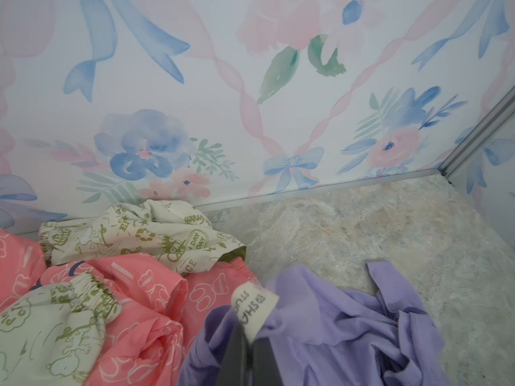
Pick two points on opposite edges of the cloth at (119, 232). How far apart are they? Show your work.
Physical span ≈ 37.9 cm
Edges: (41, 226), (241, 242)
Apparent span = √((241 - 41)² + (242 - 226)²) = 201 px
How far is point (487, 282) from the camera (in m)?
0.458
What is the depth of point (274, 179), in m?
0.539
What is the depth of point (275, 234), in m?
0.486
